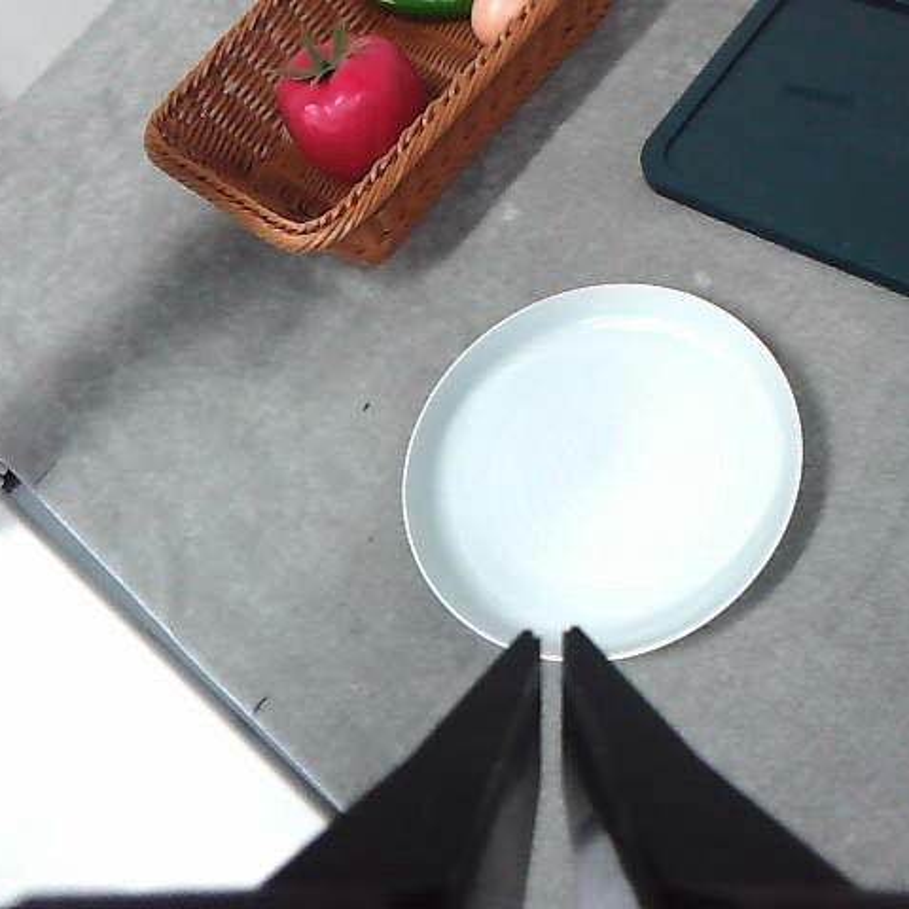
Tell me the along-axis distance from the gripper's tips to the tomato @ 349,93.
roughly 41.6 cm

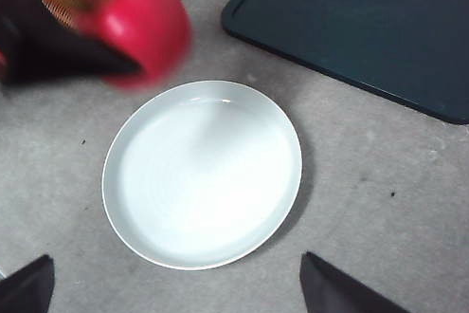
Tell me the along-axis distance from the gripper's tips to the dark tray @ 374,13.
roughly 33.2 cm

